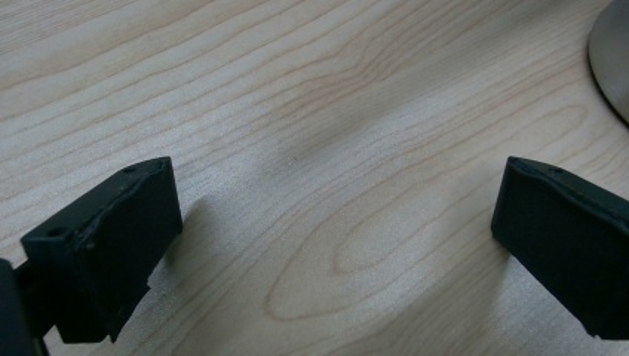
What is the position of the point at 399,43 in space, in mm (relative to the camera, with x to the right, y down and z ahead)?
(34, -54, 129)

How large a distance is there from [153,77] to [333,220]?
89 millimetres

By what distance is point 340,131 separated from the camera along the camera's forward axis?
0.374 ft

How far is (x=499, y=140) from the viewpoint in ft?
0.370

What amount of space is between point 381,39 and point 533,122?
2.54 inches

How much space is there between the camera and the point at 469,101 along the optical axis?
0.119 metres

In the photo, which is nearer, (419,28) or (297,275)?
(297,275)

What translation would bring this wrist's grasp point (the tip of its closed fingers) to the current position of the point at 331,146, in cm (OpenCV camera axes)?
(-0.4, -1.3, 0.0)

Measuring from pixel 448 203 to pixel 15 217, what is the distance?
5.47 inches

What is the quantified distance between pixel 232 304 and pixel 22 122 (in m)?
0.101

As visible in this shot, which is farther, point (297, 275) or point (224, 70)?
point (224, 70)

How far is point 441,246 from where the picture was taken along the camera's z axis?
0.100 metres

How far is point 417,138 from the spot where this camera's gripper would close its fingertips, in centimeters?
3.1

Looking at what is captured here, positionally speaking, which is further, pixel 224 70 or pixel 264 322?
pixel 224 70

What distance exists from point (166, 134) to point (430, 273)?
10.0 centimetres

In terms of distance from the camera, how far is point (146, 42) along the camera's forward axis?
0.131m

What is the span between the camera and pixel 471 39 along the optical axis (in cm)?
13.0

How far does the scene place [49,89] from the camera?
0.396 ft

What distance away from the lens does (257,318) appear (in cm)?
9.2

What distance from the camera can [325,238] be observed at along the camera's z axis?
10.1cm

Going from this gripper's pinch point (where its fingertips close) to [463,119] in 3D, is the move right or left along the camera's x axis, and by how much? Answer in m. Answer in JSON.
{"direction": "right", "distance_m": 0.044}

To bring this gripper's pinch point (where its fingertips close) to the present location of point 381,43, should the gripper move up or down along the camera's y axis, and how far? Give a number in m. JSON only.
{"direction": "up", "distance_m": 0.056}

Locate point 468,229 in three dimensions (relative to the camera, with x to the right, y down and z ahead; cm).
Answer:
(4.8, 1.6, 10.1)

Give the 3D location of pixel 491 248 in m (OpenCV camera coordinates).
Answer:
(0.056, 0.022, 0.101)

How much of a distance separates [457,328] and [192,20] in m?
0.151
